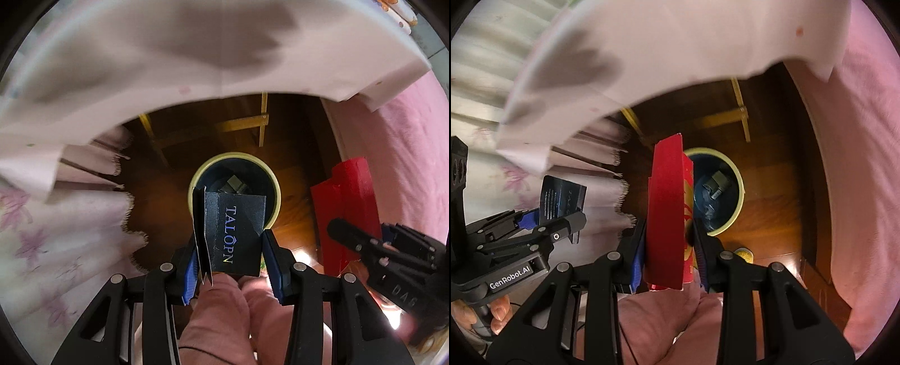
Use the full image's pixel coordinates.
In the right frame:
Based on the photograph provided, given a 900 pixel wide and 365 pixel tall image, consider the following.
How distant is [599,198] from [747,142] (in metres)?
0.641

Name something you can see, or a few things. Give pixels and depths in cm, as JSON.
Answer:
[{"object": "flat red box", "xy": [666, 213], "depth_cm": 10.5}, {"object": "tablecloth", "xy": [647, 50], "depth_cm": 12.3}]

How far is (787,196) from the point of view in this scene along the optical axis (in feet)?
1.741

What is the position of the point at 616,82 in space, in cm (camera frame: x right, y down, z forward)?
(-5.8, -9.8, 15.7)

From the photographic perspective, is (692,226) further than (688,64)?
No

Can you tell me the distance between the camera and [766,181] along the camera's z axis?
57.7 cm

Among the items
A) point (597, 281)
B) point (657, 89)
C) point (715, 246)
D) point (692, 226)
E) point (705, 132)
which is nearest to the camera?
point (597, 281)

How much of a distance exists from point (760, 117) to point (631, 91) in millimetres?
603

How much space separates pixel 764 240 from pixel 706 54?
2.107ft

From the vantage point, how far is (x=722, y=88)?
69.9 centimetres

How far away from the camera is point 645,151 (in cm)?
80.6

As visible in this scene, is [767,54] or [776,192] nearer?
[767,54]

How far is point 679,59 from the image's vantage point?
13.6 centimetres

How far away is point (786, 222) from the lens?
523 millimetres

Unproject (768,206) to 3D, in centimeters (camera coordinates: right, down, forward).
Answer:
(36.3, 11.5, 56.3)

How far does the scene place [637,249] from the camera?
0.288ft

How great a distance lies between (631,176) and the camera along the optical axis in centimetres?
82.1

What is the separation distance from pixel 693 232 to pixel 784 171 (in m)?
0.602
